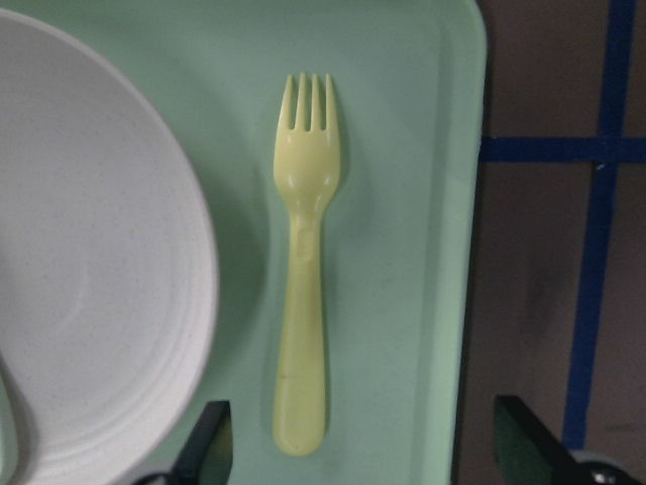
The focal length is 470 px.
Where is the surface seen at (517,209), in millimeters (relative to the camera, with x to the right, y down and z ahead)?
(80, -14, 195)

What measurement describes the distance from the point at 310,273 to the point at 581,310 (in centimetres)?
11.7

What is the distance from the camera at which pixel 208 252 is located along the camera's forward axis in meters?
0.173

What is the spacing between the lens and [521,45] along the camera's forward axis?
189mm

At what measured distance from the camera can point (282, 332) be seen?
0.203m

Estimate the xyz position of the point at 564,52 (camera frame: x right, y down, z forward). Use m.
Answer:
(0.097, -0.078, 0.188)

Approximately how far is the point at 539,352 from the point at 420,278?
61 mm

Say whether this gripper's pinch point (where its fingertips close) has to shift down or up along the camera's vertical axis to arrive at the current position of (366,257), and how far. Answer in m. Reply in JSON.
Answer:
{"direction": "up", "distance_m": 0.052}

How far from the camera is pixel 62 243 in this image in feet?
0.644

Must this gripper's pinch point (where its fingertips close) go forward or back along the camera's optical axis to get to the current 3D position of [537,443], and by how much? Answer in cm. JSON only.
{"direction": "back", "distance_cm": 4.2}

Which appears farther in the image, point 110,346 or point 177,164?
point 110,346

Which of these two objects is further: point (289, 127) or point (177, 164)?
point (289, 127)

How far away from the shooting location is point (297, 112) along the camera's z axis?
19.1 cm

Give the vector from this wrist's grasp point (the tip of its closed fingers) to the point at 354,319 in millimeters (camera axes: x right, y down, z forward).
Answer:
(1, -25, 42)

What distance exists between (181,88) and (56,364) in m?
0.134

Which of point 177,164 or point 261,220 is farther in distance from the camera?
point 261,220

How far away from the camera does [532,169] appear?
0.193m

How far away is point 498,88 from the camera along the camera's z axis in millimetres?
191

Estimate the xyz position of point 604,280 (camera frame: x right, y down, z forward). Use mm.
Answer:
(118, 15, 197)

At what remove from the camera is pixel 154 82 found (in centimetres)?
19.3

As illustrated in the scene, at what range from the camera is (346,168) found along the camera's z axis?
195mm

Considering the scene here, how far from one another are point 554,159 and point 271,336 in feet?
0.461

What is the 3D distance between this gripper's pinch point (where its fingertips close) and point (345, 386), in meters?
0.046

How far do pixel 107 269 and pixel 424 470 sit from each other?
0.523 feet

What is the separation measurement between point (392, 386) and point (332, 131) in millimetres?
112
